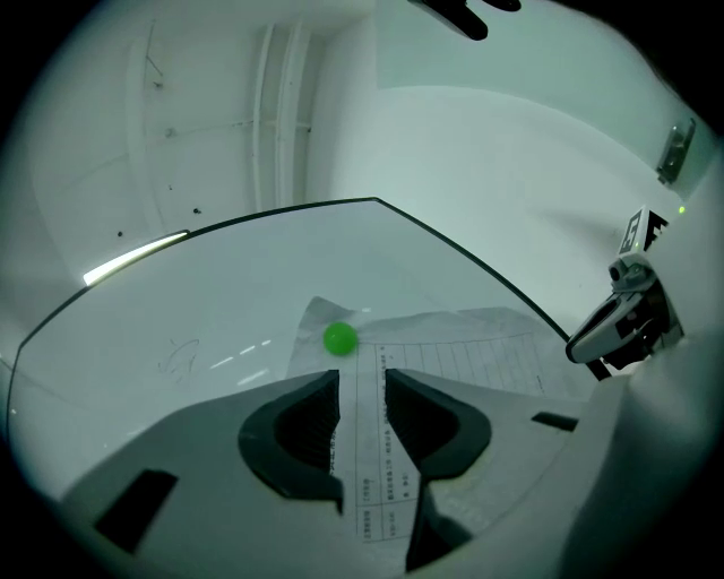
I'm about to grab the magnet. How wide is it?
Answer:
Just about 1.2 inches.
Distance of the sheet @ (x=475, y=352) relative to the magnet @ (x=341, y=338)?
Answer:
Best guess: 5.4 inches.
